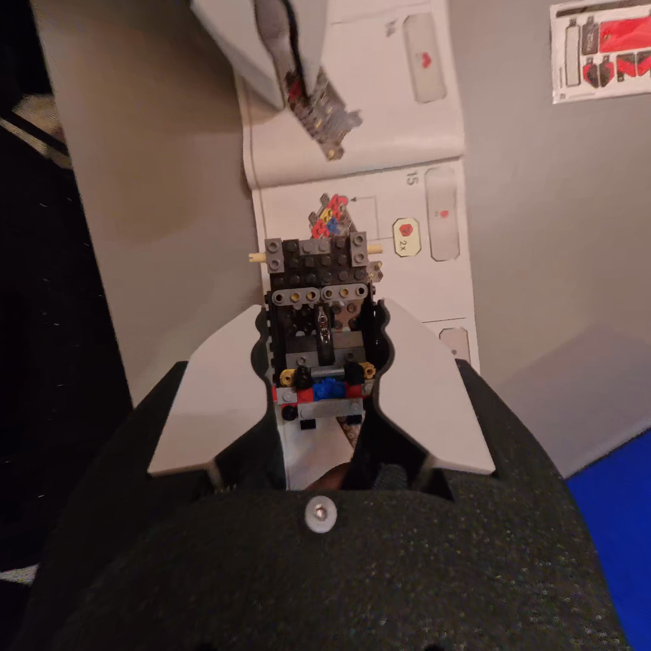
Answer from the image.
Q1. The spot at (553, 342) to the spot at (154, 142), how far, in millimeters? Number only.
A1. 278

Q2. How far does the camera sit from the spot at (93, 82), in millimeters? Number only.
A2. 172

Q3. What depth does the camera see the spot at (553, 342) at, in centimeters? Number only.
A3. 16.7

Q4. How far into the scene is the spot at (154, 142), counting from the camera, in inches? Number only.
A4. 6.8

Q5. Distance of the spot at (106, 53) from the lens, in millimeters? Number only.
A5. 170

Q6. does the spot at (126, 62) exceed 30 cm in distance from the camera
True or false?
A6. False

